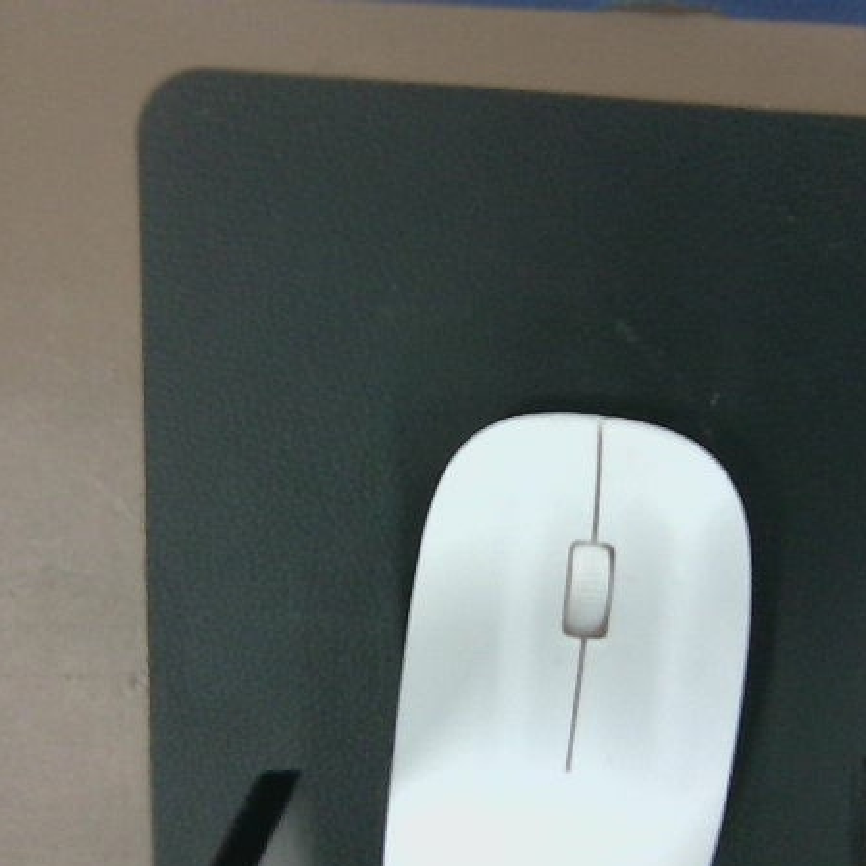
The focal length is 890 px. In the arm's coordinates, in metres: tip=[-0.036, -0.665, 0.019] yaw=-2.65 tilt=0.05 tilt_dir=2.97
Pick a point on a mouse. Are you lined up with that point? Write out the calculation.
Mouse: at (574, 662)
Where the gripper would land: (576, 790)
Error right in the picture ≈ -0.001 m
Error up in the picture ≈ 0.027 m
Picture right, in the arm's axes = (cos(yaw), sin(yaw)) = (cos(-2.65), sin(-2.65)) = (-0.882, -0.472)
Picture up, in the arm's axes = (-sin(yaw), cos(yaw)) = (0.472, -0.882)
Move = error right × picture right + error up × picture up = -0.001 × (-0.882, -0.472) + 0.027 × (0.472, -0.882) = (0.014, -0.023) m
Goal = tip + move = (-0.036, -0.665) + (0.014, -0.023) = (-0.022, -0.688) m
Distance to move = √(0.014² + (-0.023)²) = 0.027 m
Lined up (within 0.02 m)? 0.027 ≥ 0.02, so no
